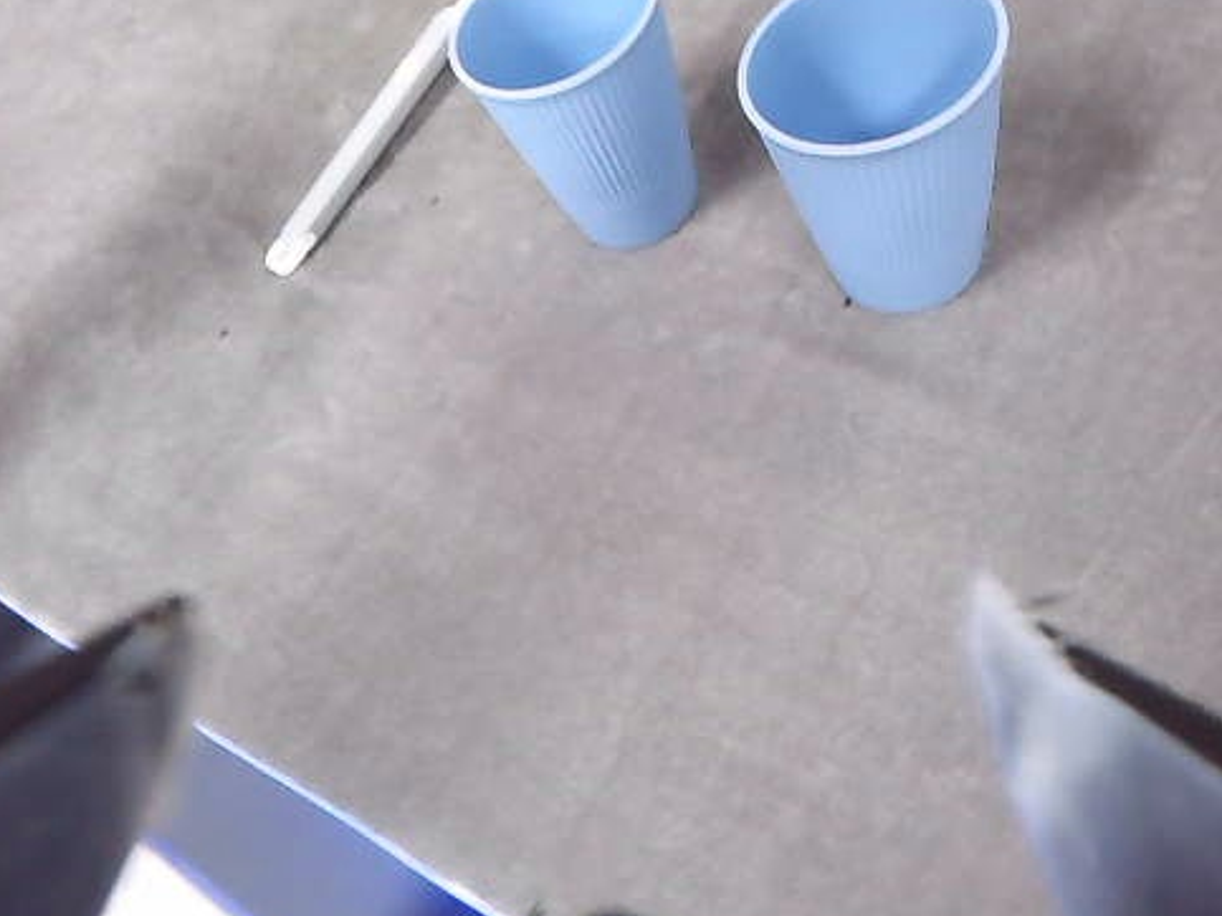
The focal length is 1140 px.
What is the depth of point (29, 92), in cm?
73.6
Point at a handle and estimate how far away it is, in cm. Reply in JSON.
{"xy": [401, 94], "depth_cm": 58.8}
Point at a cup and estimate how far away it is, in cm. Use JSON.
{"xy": [871, 72], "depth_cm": 40.6}
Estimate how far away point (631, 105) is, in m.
0.418
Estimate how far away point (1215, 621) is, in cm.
34.2
